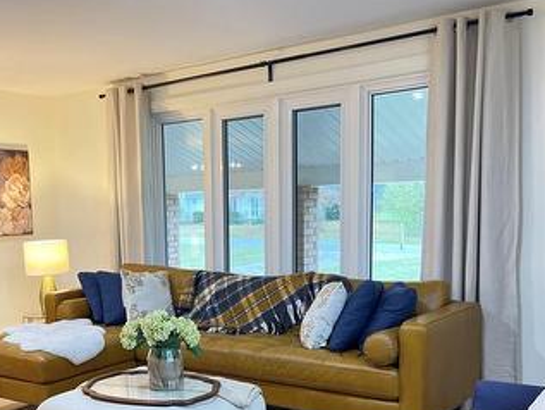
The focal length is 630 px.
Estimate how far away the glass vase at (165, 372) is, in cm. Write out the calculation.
Endpoints: (165, 347), (165, 391)
Real size ≈ 20.5 cm
Size in pixels = 391 − 347 = 44 px
Depth = focal length × real size ÷ size in pixels = 630 × 20.5 ÷ 44 = 293.5 cm
